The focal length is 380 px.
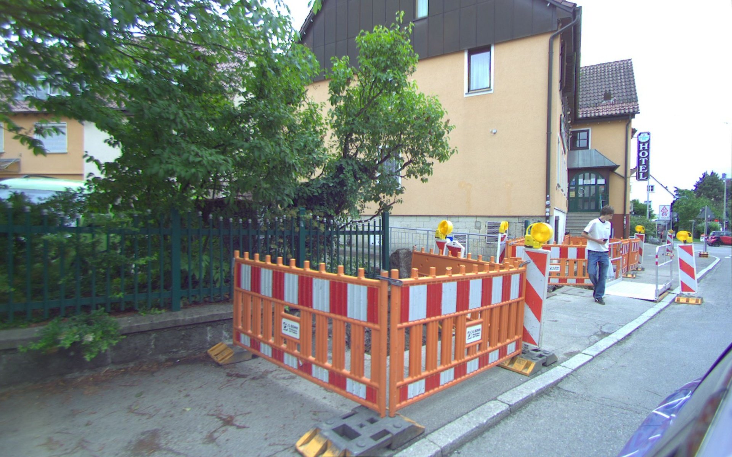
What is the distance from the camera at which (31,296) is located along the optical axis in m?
3.31

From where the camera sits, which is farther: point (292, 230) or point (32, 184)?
point (32, 184)

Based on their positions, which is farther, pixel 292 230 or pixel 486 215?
pixel 486 215

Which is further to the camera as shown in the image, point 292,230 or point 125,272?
point 292,230

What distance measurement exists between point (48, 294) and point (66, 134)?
3.41m

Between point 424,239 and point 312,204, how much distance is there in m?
7.27

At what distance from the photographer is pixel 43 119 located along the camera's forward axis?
5.48m

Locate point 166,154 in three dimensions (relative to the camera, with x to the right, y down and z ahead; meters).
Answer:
(-1.85, -0.64, 3.60)

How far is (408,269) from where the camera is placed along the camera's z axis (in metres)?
6.06

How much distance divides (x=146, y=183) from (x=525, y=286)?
8562 millimetres

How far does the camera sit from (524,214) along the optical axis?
441 inches

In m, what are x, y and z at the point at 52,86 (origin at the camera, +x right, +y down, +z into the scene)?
(-2.53, -1.09, 3.10)

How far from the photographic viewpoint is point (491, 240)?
1172 cm

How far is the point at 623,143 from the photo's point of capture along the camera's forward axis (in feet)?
69.4

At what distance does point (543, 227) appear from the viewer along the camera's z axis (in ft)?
35.8

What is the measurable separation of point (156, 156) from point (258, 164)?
1097 millimetres

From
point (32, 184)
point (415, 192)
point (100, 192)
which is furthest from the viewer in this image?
point (415, 192)

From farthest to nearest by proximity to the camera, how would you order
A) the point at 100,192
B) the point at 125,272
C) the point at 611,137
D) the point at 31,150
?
the point at 611,137 > the point at 31,150 > the point at 100,192 > the point at 125,272

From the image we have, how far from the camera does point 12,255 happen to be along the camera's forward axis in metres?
3.24

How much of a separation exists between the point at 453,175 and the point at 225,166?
9.17 metres

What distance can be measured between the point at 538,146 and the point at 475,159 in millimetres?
1813

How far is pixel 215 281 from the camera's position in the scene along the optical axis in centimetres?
490

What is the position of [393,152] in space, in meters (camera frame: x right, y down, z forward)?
(0.60, -1.27, 7.02)
